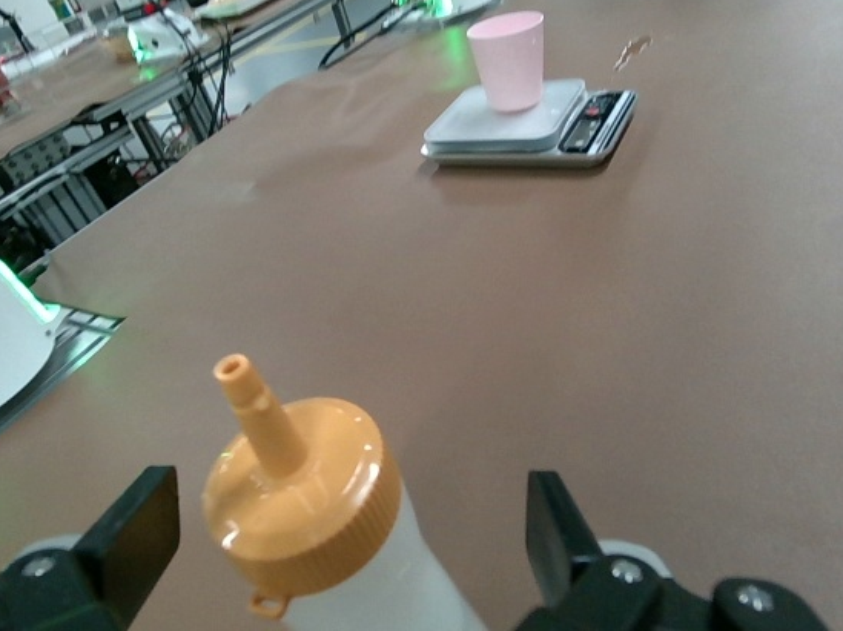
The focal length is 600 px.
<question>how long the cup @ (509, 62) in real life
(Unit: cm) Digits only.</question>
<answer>10.8</answer>
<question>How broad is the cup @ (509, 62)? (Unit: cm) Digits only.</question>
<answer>6.5</answer>
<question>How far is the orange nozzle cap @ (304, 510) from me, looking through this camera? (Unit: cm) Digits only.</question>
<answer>14.7</answer>
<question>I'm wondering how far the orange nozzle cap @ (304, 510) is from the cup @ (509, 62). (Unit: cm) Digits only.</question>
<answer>52.5</answer>
